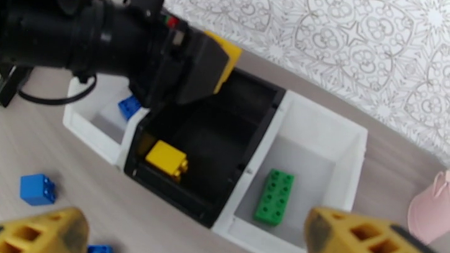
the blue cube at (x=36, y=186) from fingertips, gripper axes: left by 20 cm, down by 13 cm and forward by 12 cm
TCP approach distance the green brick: 12 cm
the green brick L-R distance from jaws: right by 8 cm
